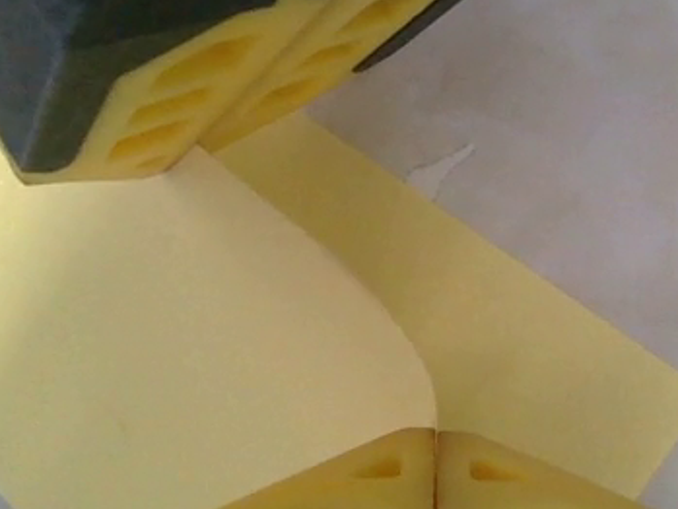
1. Estimate the camera's range to the surface at (x=655, y=201). Answer in cm. No need to be exact.
12 cm
2. The surface at (x=605, y=307) closer than the surface at (x=222, y=502)? (Y/N)
Y
3. So how far away from us is the surface at (x=597, y=366) in this picture? Answer in cm. No need to be exact.
12 cm
4. how far away is the surface at (x=474, y=455) from the camera in this shot
Answer in cm. No need to be exact.
8 cm
5. How far is it from the surface at (x=222, y=502) over to the surface at (x=508, y=55)? Answer in cm. No need to be exact.
10 cm
6. Looking at this photo, what's the depth of the surface at (x=508, y=55)? Answer in cm. No need to be exact.
13 cm
7. Along the viewing direction, how far away is the surface at (x=465, y=309)? Answer in cm. No need to be exact.
13 cm
8. Give me the direct distance from the surface at (x=474, y=455) to the surface at (x=655, y=201). Answer in cm. No need to be exact.
6 cm
